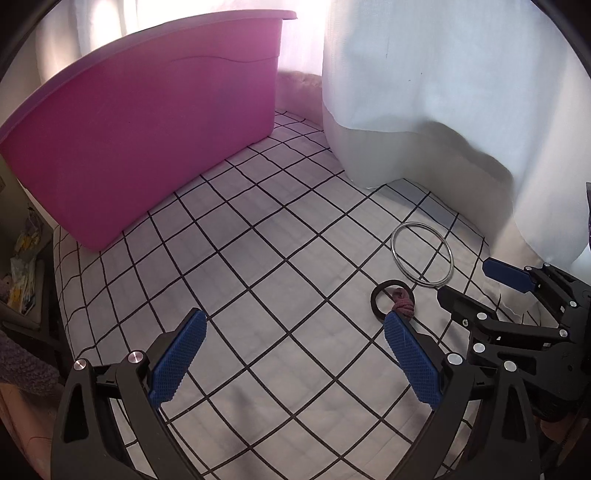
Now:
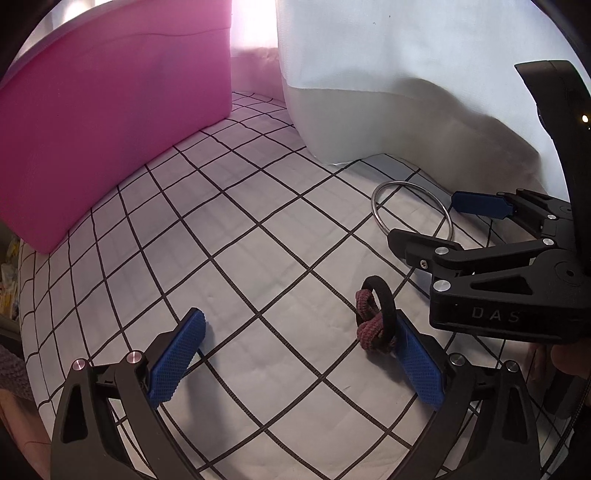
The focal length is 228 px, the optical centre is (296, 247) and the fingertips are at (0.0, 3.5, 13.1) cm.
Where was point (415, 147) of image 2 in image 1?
[429, 175]
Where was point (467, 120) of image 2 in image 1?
[470, 156]
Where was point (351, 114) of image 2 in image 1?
[384, 150]
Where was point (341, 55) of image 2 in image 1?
[382, 105]
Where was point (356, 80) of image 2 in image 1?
[390, 123]
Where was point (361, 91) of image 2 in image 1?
[392, 132]
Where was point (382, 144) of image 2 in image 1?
[403, 172]
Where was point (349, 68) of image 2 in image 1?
[386, 114]
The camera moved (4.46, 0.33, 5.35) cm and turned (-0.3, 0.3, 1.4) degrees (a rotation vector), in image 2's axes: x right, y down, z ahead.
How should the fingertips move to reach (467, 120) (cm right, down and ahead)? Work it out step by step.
Same point in image 1: (470, 156)
Lens distortion: too large to triangulate
Depth by eye ≈ 13.1 cm
Right of the camera ≈ 14.8 cm
Down from the camera ≈ -11.0 cm
Offset = (right, down, depth) − fingertips = (14.8, -11.0, 13.1) − (0.0, 3.5, 13.1) = (14.8, -14.5, 0.0) cm
Between the fingers? no
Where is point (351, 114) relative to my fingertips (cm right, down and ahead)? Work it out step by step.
Same point in image 1: (384, 150)
Lens distortion: too large to triangulate
Depth by eye ≈ 16.4 cm
Right of the camera ≈ 4.6 cm
Down from the camera ≈ -11.2 cm
Offset = (right, down, depth) − fingertips = (4.6, -11.2, 16.4) − (0.0, 3.5, 13.1) = (4.6, -14.7, 3.3) cm
Between the fingers? no
